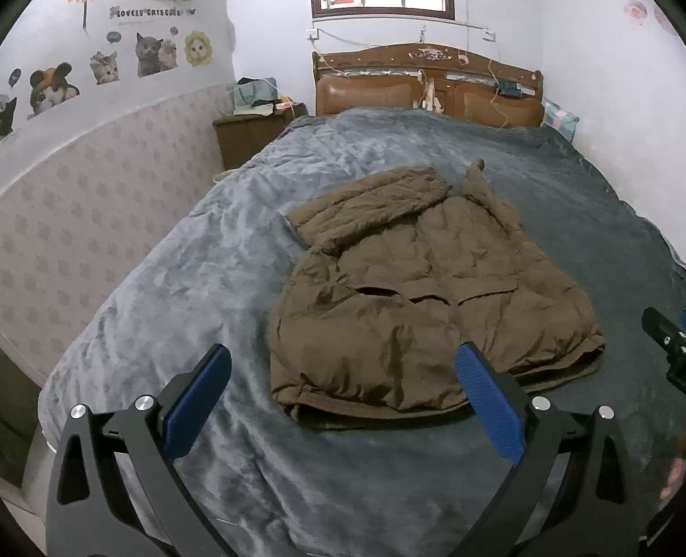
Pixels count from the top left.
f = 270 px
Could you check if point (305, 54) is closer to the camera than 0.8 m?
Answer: Nope.
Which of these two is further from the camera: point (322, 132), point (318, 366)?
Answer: Point (322, 132).
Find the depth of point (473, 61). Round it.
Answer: 1.4 m.
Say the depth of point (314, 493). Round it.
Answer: 0.2 m.
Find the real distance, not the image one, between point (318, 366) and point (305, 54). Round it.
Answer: 2.4 m.
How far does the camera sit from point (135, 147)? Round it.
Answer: 1.2 m.
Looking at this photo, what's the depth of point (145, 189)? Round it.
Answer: 1.3 m.
